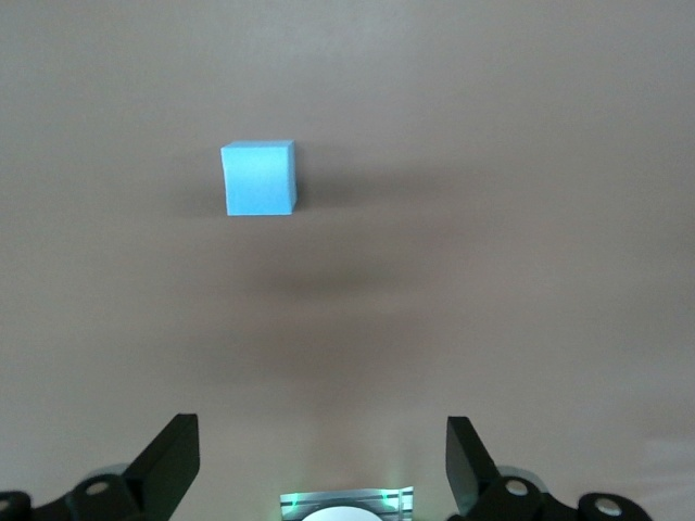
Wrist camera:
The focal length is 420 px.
Operator question: how far should I jog the arm left/right and up/down to center on the blue block at (x=258, y=167)? Give it in m. Format: JSON Use signs: + is right and up. -> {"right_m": -0.069, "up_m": 0.128}
Range to the blue block at (x=258, y=167)? Give it in m. Format: JSON -> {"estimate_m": 0.359}
